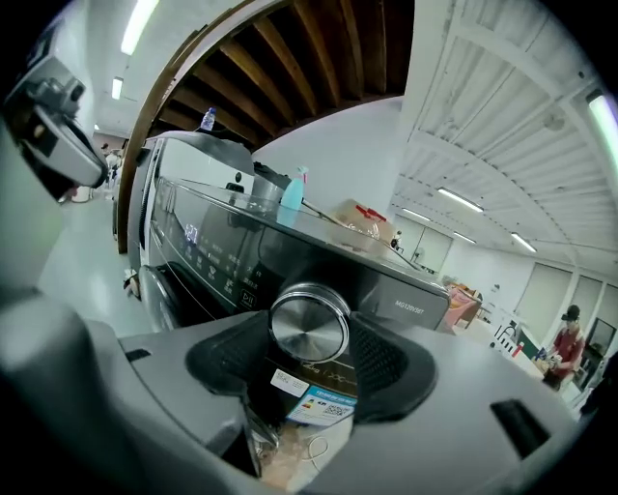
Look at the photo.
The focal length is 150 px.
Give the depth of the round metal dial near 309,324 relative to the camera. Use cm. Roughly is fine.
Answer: About 9 centimetres.
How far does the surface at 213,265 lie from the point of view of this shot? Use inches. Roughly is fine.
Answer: About 5 inches.
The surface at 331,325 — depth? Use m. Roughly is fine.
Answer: About 0.09 metres.
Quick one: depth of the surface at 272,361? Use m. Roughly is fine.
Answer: About 0.13 metres.
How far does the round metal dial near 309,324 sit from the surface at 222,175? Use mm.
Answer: About 718 millimetres.
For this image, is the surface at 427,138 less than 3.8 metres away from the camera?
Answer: Yes.
